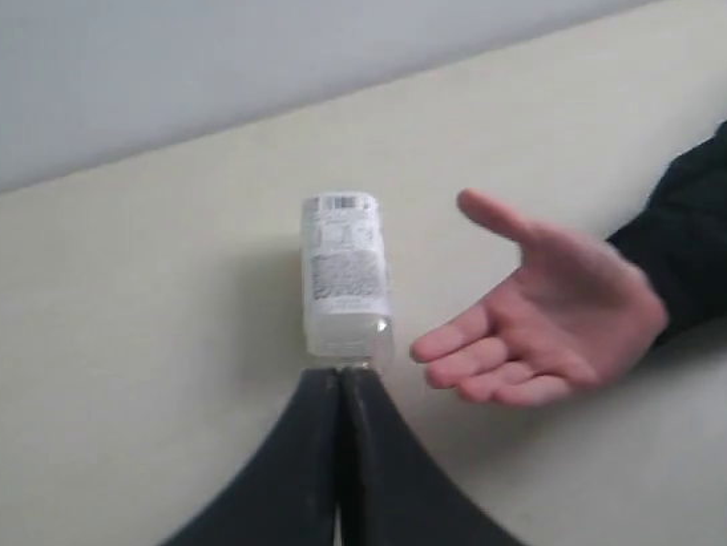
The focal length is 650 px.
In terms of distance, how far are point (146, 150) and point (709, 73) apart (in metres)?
0.607

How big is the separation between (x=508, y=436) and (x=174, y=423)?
0.735ft

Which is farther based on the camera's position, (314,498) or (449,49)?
(449,49)

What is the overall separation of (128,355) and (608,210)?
0.421 metres

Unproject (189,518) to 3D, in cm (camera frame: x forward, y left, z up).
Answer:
(40.5, 10.6, -14.9)

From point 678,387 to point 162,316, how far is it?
1.242ft

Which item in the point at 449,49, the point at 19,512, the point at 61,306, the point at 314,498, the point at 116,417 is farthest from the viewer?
the point at 449,49

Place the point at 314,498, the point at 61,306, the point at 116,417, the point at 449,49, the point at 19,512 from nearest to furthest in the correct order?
the point at 314,498 → the point at 19,512 → the point at 116,417 → the point at 61,306 → the point at 449,49

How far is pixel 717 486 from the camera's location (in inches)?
17.36

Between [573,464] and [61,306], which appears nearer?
[573,464]

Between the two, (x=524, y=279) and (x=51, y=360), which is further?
(x=51, y=360)

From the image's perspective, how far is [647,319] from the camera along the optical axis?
0.389 m

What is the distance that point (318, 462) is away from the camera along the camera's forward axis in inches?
3.35

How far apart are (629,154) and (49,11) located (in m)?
0.521

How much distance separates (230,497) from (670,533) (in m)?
0.422

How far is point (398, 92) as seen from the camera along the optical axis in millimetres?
677

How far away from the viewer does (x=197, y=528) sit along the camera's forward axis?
69mm

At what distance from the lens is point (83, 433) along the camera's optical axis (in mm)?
432

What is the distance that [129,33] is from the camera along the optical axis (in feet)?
1.688

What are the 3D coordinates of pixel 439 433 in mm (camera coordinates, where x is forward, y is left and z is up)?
(449, -51, -108)

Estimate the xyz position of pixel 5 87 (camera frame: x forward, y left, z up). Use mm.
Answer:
(497, 278, 145)

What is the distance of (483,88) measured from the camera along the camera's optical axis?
2.271ft

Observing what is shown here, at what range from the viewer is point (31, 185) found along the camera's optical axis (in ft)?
1.851
